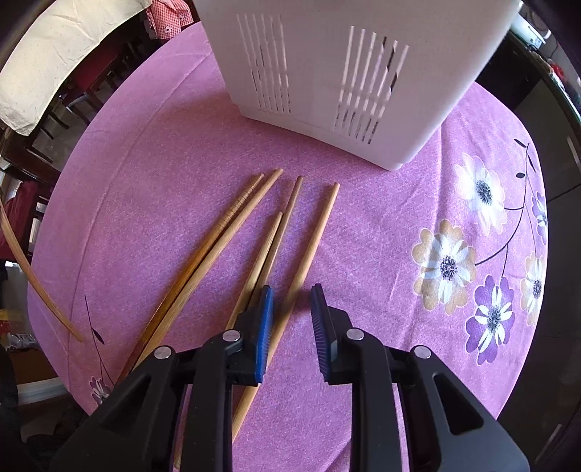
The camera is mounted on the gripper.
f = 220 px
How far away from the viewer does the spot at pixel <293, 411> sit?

Approximately 11.4 centimeters

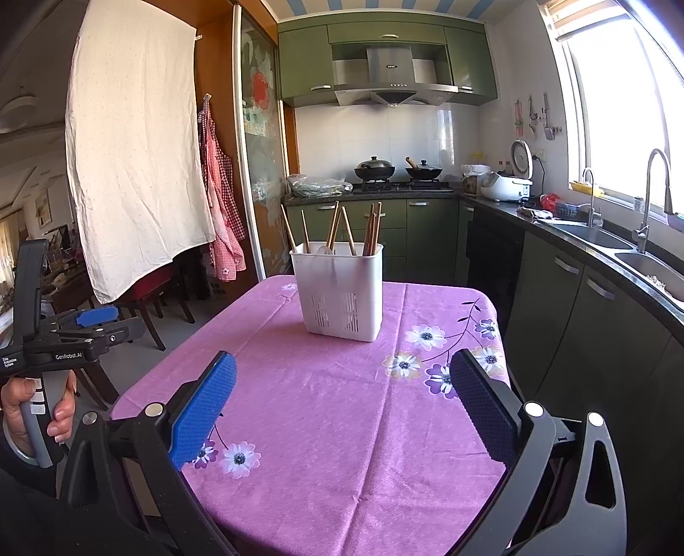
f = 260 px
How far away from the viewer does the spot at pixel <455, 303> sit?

Approximately 52.7 centimeters

